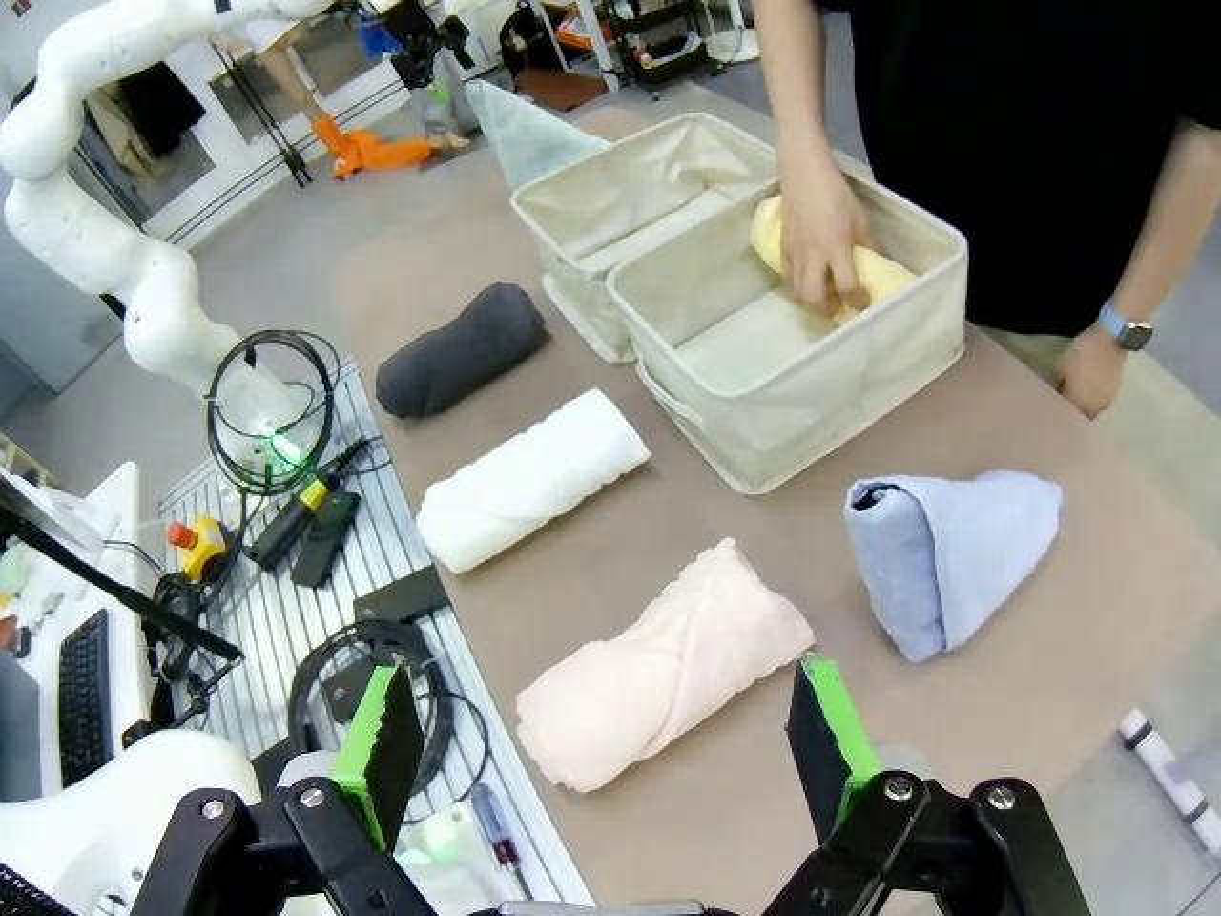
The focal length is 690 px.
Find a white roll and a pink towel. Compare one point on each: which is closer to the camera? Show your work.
White roll: at (531, 478), depth: about 61.6 cm
Pink towel: at (714, 634), depth: about 47.4 cm
Compare the depths: 47.4 < 61.6
Closer to the camera: pink towel
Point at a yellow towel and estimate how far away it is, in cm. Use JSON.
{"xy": [765, 239], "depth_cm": 67.3}
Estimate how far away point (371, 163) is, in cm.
339.5
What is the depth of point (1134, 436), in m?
1.41
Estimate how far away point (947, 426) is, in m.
0.59
